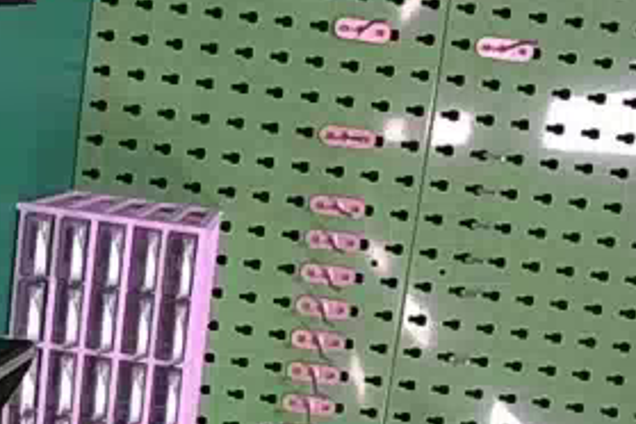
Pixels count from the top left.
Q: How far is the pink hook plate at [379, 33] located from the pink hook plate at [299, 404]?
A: Estimated: 54.9 cm.
